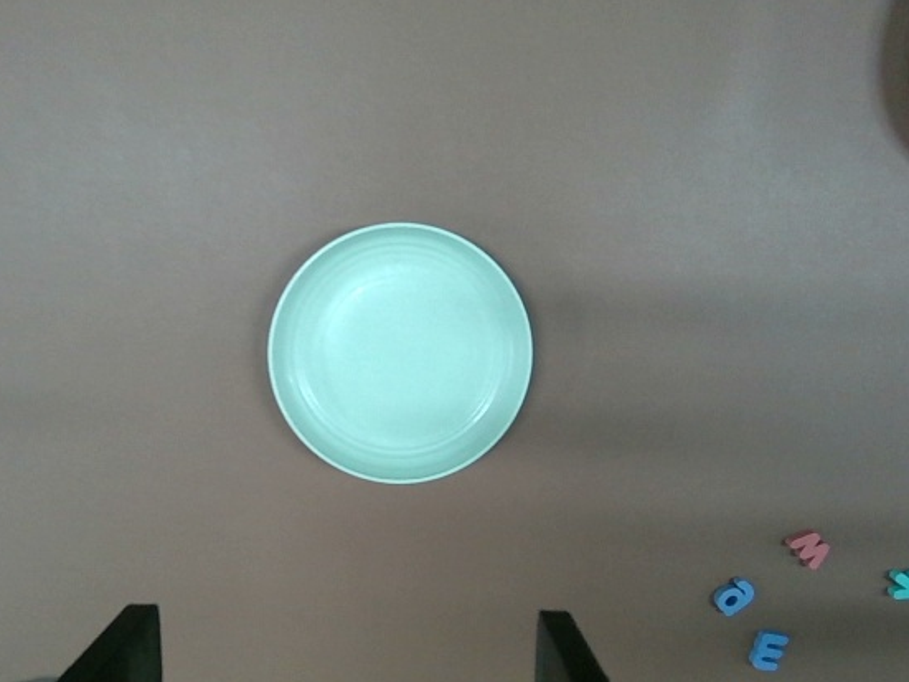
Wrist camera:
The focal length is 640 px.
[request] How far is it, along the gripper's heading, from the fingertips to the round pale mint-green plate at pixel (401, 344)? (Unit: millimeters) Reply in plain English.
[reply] Depth-wise, along the approach, the round pale mint-green plate at pixel (401, 344) lies in front of the fingers by 345 millimeters.
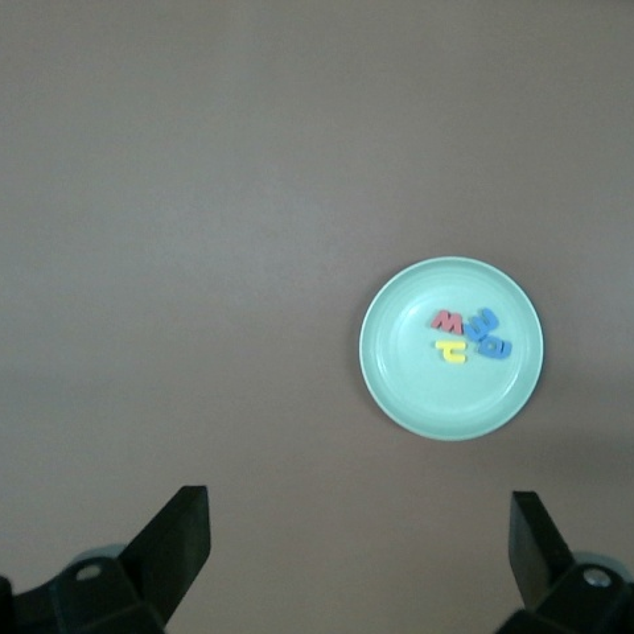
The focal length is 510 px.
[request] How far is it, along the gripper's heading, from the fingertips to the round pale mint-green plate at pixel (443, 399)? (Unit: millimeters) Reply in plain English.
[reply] Depth-wise, along the approach, the round pale mint-green plate at pixel (443, 399) lies in front of the fingers by 411 millimeters.
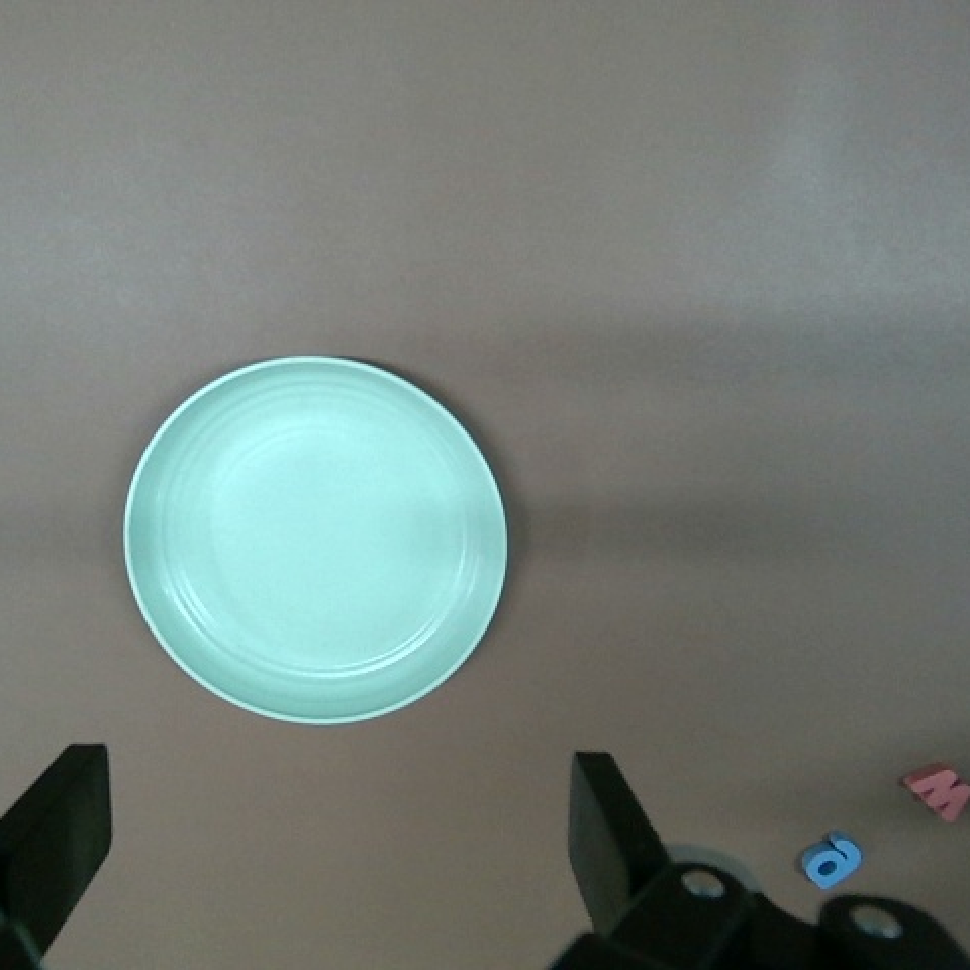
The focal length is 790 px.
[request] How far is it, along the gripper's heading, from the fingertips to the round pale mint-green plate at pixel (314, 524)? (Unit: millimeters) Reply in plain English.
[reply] Depth-wise, along the approach, the round pale mint-green plate at pixel (314, 524) lies in front of the fingers by 263 millimeters.
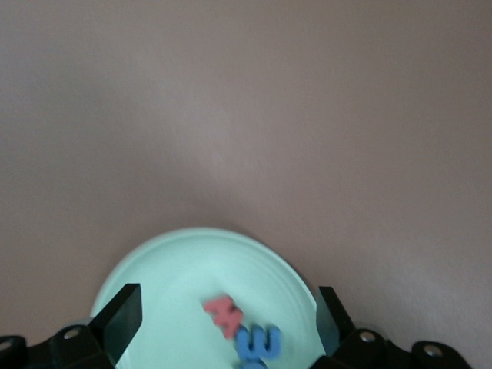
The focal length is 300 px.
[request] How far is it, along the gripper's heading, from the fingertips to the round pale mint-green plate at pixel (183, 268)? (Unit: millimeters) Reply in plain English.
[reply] Depth-wise, along the approach, the round pale mint-green plate at pixel (183, 268) lies in front of the fingers by 97 millimeters.
